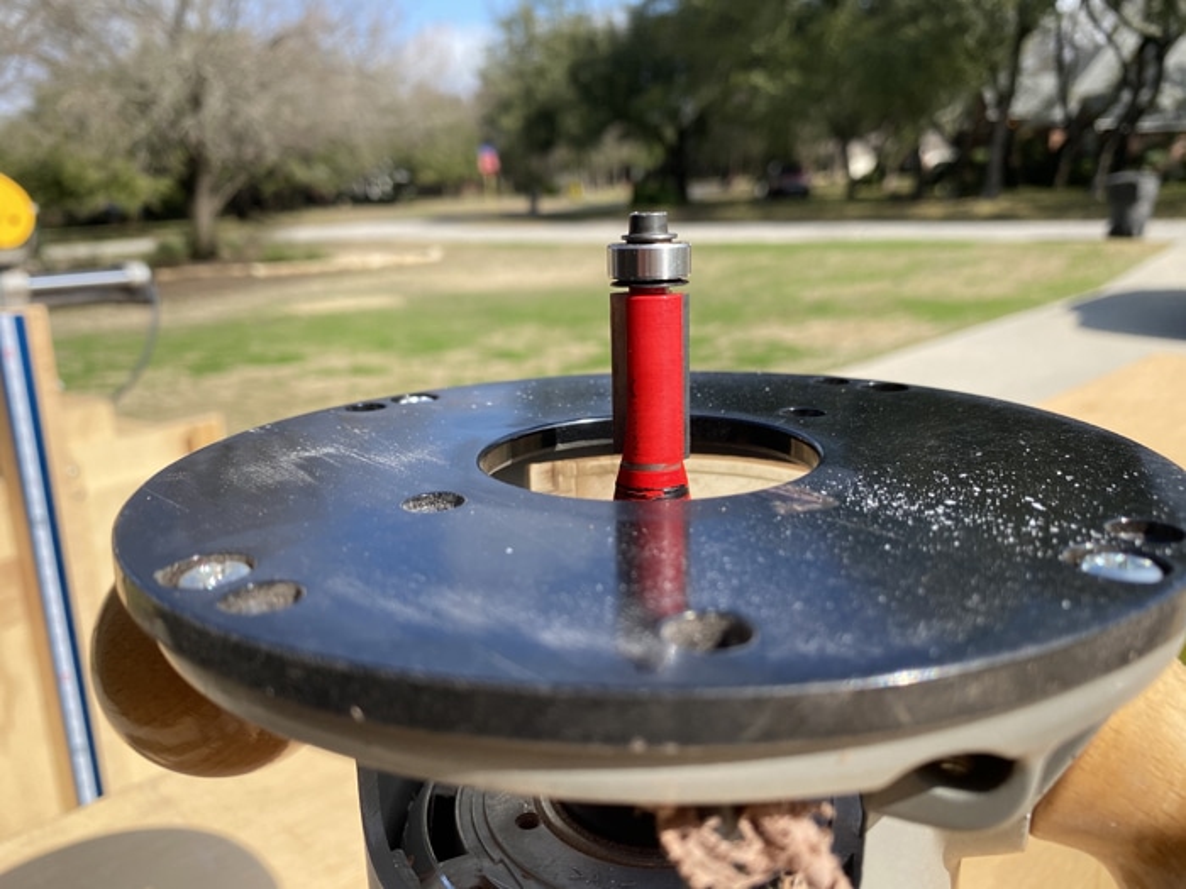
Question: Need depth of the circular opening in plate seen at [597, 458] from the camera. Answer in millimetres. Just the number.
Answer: 269

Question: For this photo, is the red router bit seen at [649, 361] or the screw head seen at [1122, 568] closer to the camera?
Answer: screw head

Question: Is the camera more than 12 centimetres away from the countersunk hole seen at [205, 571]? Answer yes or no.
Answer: Yes

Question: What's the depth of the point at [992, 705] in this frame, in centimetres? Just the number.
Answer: 16.4

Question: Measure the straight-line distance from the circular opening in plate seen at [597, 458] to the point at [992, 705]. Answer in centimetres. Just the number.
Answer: 11.6

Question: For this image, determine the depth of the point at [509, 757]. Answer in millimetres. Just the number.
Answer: 165

